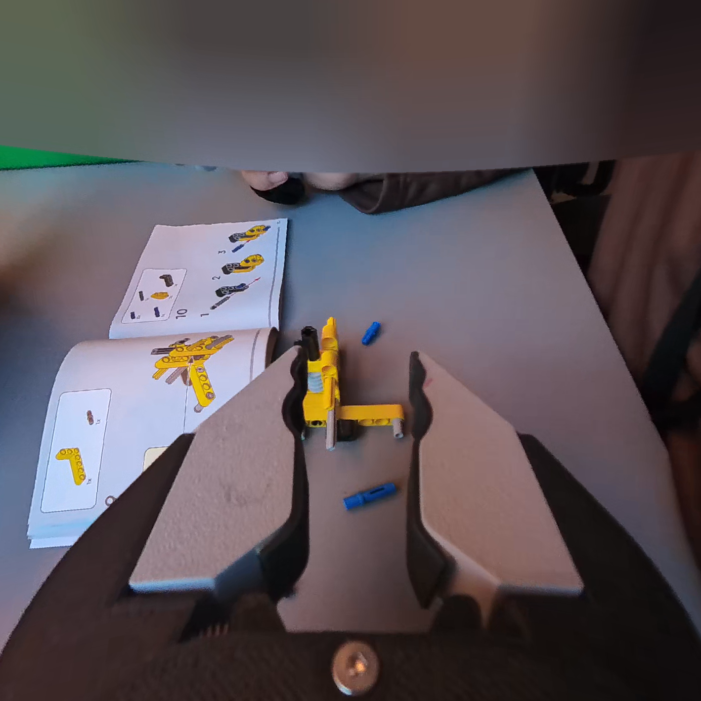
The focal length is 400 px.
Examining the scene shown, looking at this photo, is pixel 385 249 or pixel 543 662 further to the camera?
pixel 385 249

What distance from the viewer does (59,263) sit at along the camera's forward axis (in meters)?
0.299

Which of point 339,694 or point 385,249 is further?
point 385,249

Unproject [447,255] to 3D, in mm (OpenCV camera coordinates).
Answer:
(68, -65, 285)

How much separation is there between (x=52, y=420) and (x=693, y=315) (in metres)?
0.314

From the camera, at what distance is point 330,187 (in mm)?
326

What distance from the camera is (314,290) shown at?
0.878 ft

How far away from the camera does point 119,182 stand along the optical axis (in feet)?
1.222

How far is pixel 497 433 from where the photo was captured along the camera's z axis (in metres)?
0.091

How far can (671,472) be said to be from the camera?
174 mm

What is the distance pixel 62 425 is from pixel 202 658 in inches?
6.93

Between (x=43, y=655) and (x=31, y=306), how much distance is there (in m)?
0.281

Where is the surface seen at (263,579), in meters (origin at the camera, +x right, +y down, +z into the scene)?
(-0.015, 0.040, 0.066)

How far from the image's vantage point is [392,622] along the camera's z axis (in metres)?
0.141

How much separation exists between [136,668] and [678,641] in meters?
0.073

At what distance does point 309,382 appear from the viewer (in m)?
0.191

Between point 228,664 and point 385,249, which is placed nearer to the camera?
point 228,664

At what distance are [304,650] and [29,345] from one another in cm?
27.5

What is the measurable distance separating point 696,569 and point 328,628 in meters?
0.147

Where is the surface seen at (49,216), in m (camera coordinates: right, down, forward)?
(-0.241, -0.106, 0.339)

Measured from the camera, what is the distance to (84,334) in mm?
250
